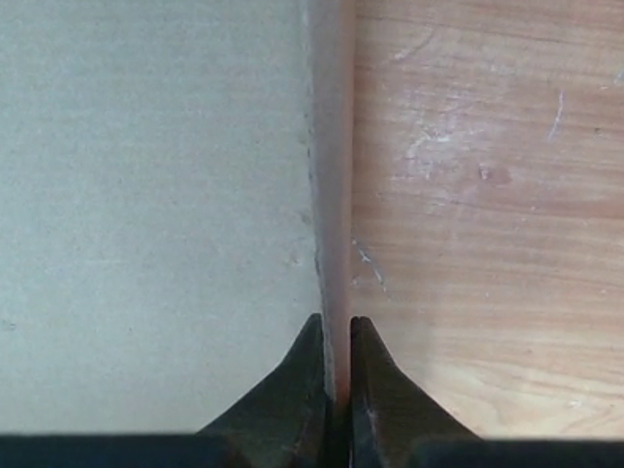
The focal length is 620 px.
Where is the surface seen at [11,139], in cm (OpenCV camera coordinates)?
(-7.6, -2.4, 15.9)

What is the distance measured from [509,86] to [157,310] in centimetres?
11.3

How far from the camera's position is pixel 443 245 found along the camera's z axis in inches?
6.85

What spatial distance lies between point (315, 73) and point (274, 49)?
0.037ft

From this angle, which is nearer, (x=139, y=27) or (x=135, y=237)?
(x=139, y=27)

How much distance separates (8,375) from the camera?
0.186 meters

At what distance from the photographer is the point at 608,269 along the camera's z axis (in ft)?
0.575

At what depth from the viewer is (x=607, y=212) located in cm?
16.9

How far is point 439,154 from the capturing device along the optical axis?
0.537 ft

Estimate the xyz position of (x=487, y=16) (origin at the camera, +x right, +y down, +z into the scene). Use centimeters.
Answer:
(4.3, -5.3, 15.0)

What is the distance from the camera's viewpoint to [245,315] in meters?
0.174

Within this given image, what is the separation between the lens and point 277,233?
0.165 m

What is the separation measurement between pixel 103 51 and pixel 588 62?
0.394ft

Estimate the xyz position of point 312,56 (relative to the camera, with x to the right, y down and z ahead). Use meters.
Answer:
(0.000, -0.043, 0.149)

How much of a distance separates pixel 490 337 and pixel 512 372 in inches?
0.61

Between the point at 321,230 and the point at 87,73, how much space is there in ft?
0.227

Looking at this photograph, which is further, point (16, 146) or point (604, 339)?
point (604, 339)

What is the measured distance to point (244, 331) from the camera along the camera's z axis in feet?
0.575

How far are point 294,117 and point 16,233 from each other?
8.2cm

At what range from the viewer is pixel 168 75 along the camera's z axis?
15.2 centimetres
